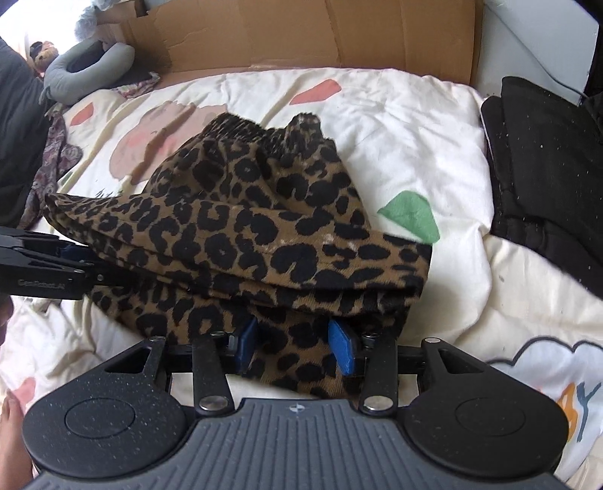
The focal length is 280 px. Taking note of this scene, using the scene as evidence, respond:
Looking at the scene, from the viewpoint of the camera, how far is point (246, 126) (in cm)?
25.1

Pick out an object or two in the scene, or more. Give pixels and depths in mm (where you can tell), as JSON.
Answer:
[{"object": "flattened brown cardboard sheet", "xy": [320, 34], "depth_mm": 366}, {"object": "grey curved cushion", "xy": [88, 66]}]

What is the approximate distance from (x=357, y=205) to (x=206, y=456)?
0.178 m

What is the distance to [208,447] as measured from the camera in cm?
4.2

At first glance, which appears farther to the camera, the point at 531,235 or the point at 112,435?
the point at 531,235

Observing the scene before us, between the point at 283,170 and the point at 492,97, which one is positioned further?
the point at 492,97

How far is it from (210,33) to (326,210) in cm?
57.6

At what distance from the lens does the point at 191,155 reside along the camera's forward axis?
22.2 centimetres

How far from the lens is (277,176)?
21.8cm

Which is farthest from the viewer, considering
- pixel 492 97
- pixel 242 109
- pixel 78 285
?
pixel 242 109

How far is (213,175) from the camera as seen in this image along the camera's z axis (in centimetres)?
21.7

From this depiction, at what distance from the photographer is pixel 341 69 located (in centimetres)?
37.0

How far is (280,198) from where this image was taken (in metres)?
0.213

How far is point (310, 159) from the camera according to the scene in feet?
0.708

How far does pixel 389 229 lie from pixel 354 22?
1.183 ft

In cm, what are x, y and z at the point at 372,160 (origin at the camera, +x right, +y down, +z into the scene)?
(7.1, -9.6, 25.7)

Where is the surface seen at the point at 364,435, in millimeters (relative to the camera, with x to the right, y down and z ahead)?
(13, 35, 47)

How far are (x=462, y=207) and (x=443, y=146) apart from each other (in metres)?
0.087
